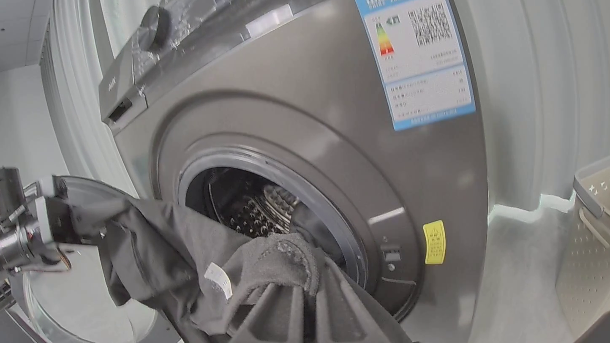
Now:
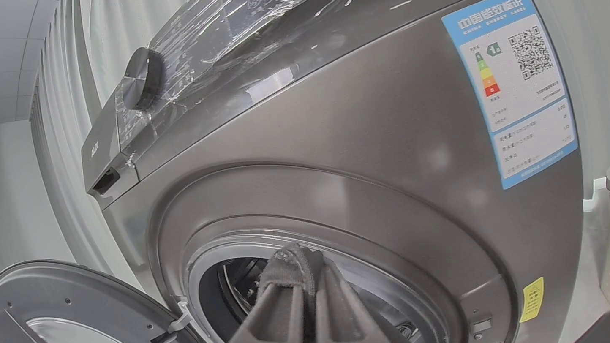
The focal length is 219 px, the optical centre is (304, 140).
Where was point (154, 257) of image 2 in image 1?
[154, 170]
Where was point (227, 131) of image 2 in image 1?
[210, 69]
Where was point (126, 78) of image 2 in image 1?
[141, 28]
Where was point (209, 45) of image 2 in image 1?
[200, 8]
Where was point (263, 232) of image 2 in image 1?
[234, 147]
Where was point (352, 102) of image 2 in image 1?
[287, 53]
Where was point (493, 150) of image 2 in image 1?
[385, 97]
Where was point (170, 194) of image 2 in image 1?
[170, 117]
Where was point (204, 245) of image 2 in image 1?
[192, 157]
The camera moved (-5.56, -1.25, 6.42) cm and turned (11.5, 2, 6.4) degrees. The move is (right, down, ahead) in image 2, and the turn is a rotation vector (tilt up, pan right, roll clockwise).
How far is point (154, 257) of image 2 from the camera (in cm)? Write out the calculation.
In image 1: (154, 170)
Lens distortion: too large to triangulate
Depth: about 25.3 cm
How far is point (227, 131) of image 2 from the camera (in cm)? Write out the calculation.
In image 1: (210, 69)
Lens distortion: too large to triangulate
Depth: about 15.8 cm
